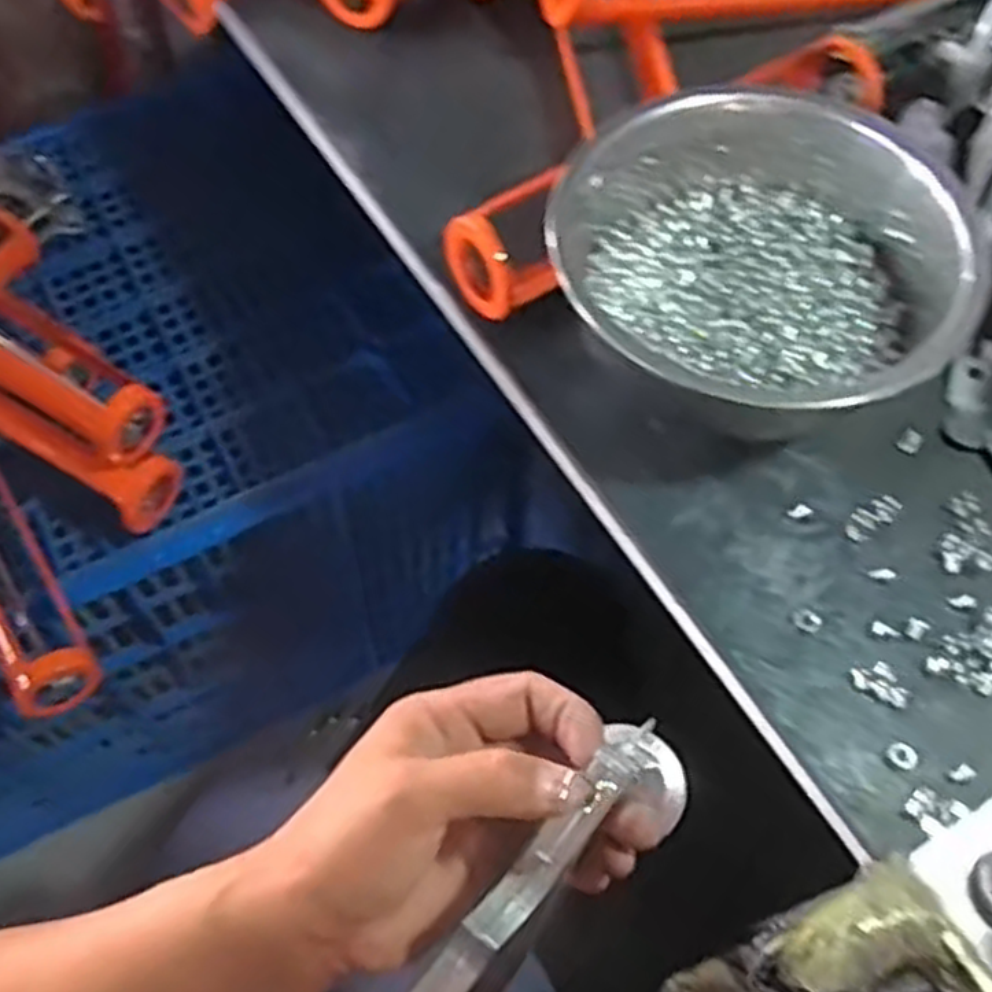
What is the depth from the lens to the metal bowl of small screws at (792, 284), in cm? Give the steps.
Opposite edges: (545, 251), (978, 251)
Real size across the view: about 20.5 cm
Size in the image = 978 - 545 = 433 px
Focal length: about 980 px
Depth = focal length * real size / size in the image = 980 * 20.5 / 433 = 46.4 cm
